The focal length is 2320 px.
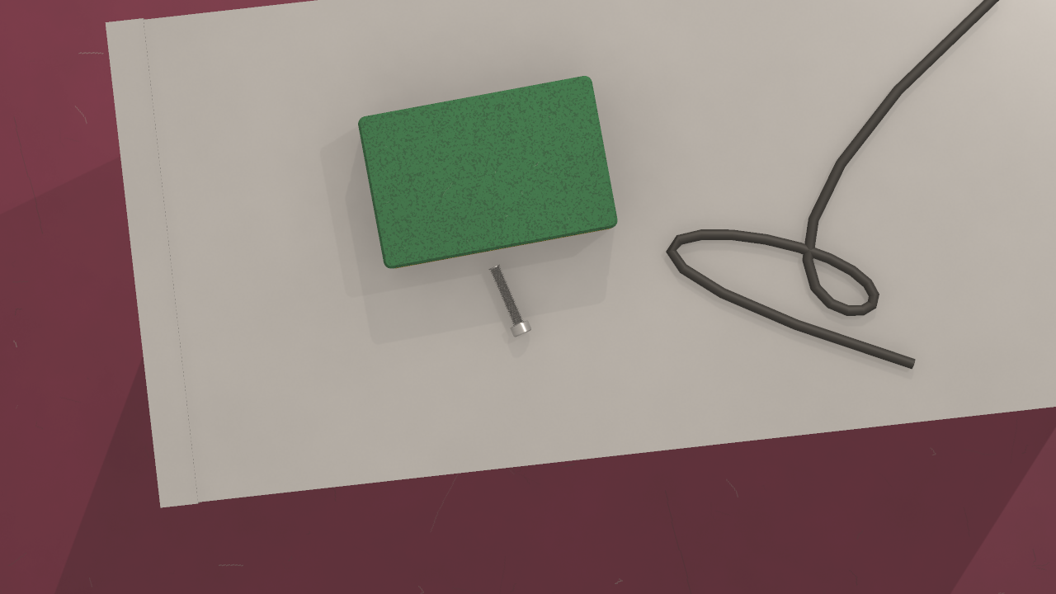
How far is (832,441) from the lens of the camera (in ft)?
4.411

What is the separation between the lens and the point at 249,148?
92.3 centimetres

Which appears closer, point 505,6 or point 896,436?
point 505,6

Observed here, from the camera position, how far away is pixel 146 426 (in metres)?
1.345

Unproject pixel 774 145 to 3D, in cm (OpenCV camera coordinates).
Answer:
(9.8, -6.0, 92.3)

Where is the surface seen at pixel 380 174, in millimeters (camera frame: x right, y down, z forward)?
(-57, -47, 899)

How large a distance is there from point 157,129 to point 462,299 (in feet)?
0.455

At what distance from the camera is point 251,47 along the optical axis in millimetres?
923

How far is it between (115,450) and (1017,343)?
0.608 meters

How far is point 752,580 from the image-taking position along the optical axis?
1346 mm

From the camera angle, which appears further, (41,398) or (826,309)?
(41,398)

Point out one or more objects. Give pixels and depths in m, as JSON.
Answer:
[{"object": "sponge", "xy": [487, 172], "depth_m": 0.899}]

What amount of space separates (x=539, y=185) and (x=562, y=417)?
0.095m

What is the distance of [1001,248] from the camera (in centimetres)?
92.4

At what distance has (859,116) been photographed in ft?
3.029

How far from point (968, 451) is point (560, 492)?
23.8cm

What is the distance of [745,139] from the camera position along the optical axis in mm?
923
